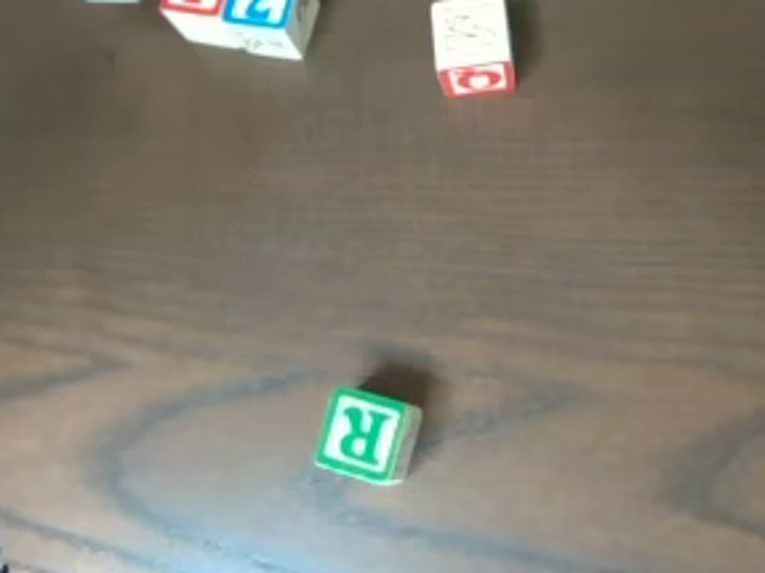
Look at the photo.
the green-edged cube @ x=369, y=433 est. width (centimetres) = 3.3
